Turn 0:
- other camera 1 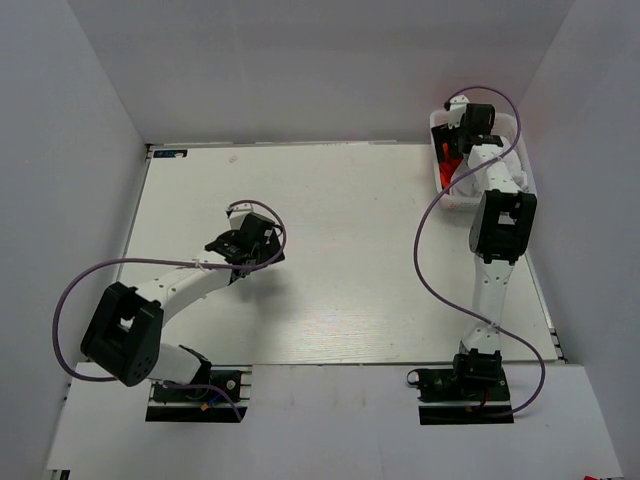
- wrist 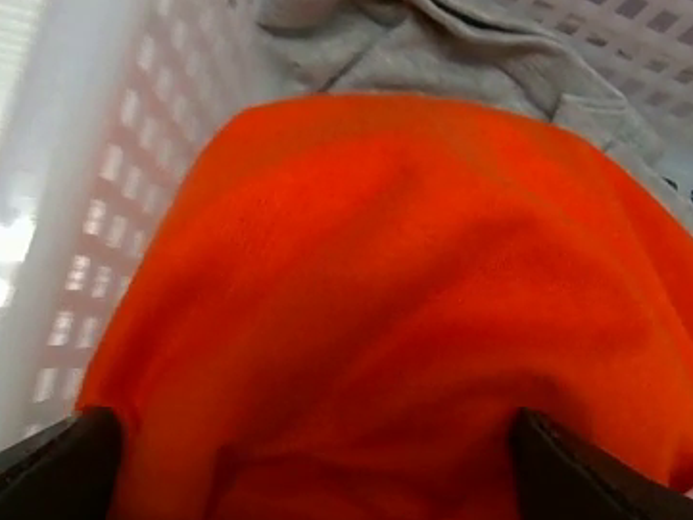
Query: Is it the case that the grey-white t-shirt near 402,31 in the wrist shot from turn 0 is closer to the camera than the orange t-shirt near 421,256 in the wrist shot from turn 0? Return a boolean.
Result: false
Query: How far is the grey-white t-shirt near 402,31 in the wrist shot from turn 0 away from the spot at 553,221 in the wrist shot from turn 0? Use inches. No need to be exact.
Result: 4 in
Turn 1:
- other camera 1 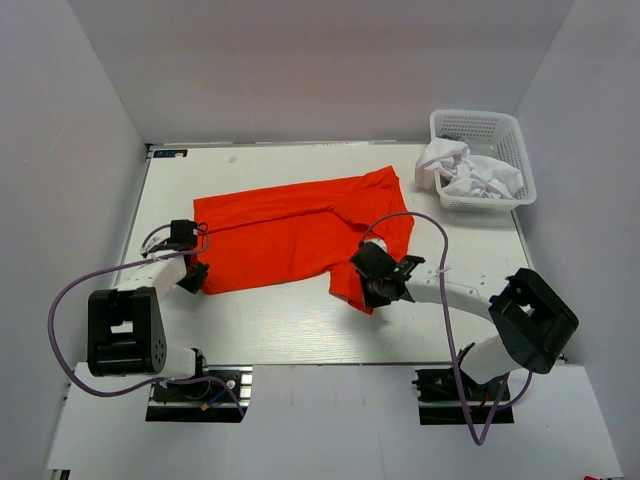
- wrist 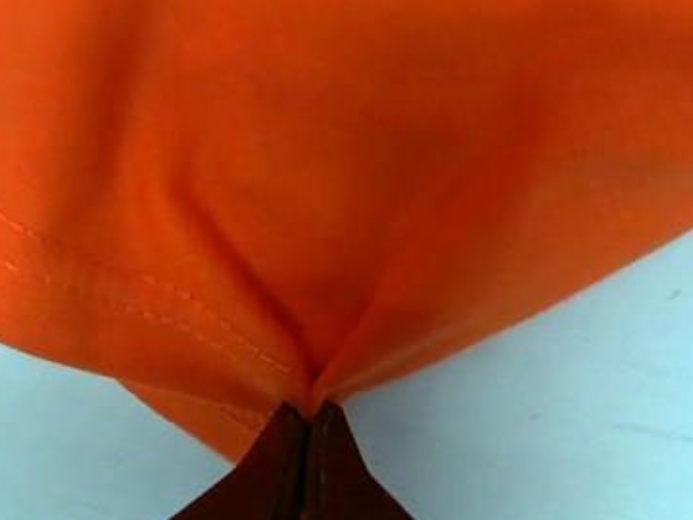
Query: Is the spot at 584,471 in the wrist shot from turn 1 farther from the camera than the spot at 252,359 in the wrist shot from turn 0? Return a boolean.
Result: true
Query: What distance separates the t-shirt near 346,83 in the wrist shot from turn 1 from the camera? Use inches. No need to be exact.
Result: 5 in
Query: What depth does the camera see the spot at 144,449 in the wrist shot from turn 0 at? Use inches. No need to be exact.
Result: 5 in
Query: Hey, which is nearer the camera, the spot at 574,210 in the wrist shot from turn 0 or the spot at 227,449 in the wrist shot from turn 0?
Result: the spot at 227,449 in the wrist shot from turn 0
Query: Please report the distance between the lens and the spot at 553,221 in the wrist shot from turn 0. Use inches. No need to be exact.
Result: 6 in
